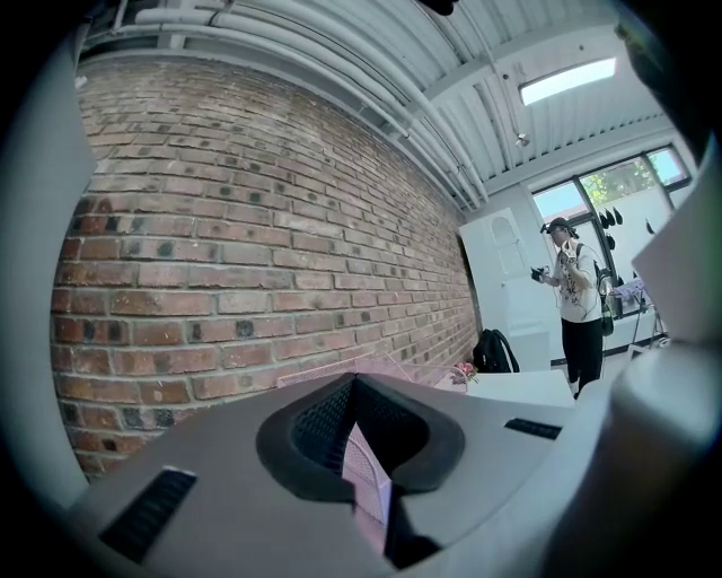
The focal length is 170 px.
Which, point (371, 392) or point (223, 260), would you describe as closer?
point (371, 392)

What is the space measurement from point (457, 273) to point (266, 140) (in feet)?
5.042

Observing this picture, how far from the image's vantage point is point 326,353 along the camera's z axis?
444mm

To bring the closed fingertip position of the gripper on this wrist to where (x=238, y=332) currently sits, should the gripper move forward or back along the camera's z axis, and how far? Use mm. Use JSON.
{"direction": "forward", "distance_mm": 208}

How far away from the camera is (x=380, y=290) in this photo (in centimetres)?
64.3

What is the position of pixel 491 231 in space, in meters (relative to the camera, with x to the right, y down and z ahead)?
(1.267, -0.544, 1.352)

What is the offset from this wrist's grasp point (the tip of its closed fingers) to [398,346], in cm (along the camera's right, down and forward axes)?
(14.8, 17.4, 53.2)

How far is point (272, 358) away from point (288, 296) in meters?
0.155

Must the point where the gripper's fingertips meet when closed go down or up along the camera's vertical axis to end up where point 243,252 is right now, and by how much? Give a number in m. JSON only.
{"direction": "up", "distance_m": 0.140}

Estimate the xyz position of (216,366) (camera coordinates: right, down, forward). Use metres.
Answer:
(-0.294, 0.160, 0.270)

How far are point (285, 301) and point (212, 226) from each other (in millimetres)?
260

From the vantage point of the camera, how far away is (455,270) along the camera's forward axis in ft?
4.346

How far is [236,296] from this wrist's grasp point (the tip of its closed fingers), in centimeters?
35.9

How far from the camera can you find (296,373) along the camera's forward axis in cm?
37.8

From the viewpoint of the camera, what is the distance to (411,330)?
71.9 cm

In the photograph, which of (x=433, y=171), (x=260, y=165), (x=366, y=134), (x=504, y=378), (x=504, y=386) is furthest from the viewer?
(x=433, y=171)

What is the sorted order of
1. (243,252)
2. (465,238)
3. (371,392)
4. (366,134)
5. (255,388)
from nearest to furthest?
(371,392) < (255,388) < (243,252) < (366,134) < (465,238)

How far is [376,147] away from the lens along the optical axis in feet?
3.161

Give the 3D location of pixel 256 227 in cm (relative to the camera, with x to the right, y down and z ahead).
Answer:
(-26.6, -15.9, 38.9)

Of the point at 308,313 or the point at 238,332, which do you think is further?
the point at 308,313

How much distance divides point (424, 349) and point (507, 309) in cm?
116.0

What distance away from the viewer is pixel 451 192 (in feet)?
7.012

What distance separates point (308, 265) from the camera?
1.538 feet

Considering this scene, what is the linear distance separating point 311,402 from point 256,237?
43.6 centimetres

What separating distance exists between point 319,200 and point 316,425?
2.028ft

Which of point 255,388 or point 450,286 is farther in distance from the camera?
point 450,286

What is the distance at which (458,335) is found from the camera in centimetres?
109.1
